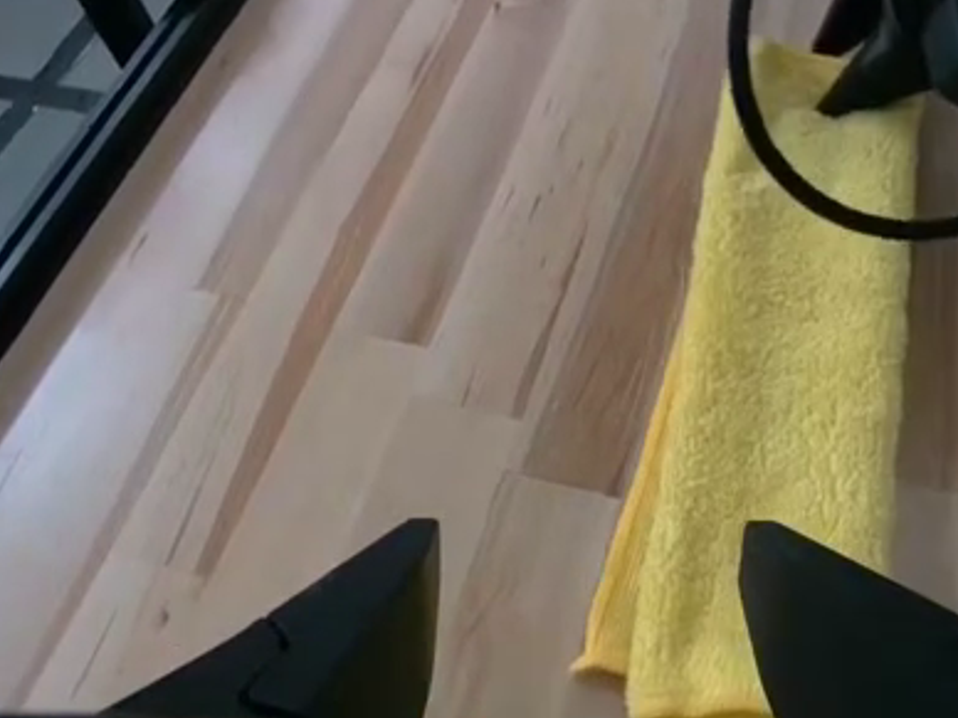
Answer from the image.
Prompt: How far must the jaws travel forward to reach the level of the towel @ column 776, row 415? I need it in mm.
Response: Roughly 166 mm ahead of the tips.

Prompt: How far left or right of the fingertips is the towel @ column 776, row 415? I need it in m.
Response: 0.075 m right.

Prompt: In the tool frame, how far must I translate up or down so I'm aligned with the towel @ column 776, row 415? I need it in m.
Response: Shift 0.038 m down.

